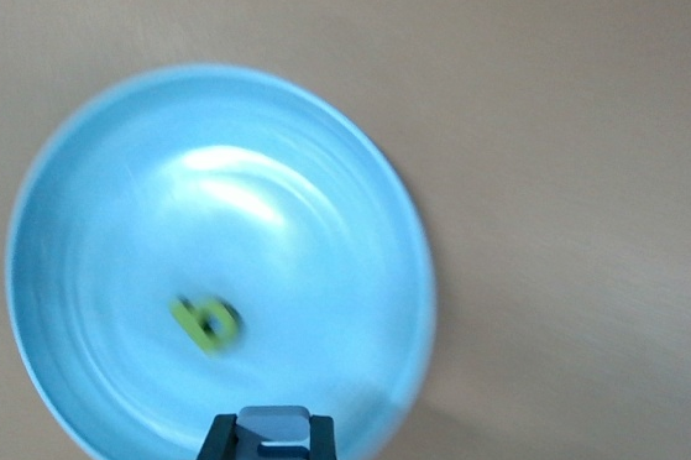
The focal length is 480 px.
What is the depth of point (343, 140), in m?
0.200
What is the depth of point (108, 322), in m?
0.242
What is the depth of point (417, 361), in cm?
20.3
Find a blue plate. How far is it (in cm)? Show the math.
Location: (208, 194)
Opposite edges: (8, 290), (427, 247)
Size in pixels = √((427 − 8)² + (290 − 247)²) = 421 px
Real size ≈ 19.5 cm
Depth = focal length × real size ÷ size in pixels = 480 × 19.5 ÷ 421 = 22.2 cm
